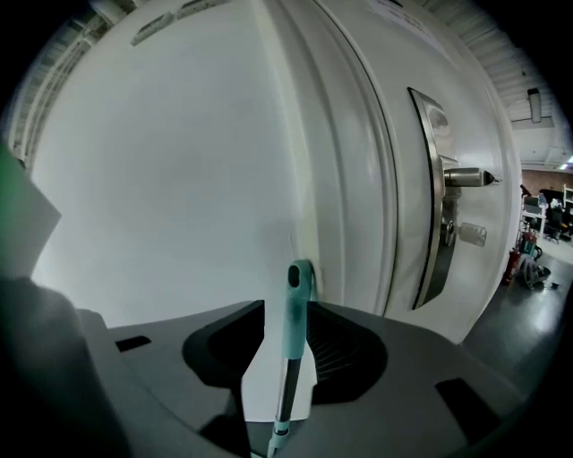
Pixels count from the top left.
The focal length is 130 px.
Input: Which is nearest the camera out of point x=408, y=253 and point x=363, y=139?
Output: point x=363, y=139
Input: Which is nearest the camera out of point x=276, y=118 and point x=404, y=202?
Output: point x=276, y=118
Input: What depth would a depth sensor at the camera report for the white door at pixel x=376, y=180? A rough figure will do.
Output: 11 cm
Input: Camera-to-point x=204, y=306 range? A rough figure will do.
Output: 13 cm
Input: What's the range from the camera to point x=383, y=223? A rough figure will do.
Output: 12 cm
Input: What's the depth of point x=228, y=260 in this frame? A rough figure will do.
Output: 12 cm
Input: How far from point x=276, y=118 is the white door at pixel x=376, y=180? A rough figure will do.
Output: 11 cm
